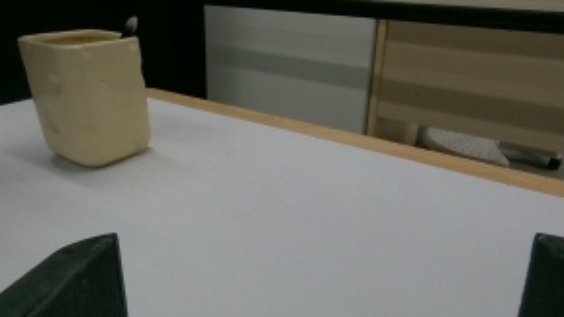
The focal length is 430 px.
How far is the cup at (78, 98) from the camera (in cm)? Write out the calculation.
Real size ≈ 9.5 cm
Edge pixels: (36, 104), (143, 89)
Size in pixels = √((143 - 36)² + (104 - 89)²) = 108 px
Distance = focal length · real size / size in pixels = 430 · 9.5 / 108 = 37.8 cm
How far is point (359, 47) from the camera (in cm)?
144.3
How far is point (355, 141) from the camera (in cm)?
53.0
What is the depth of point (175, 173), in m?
0.395
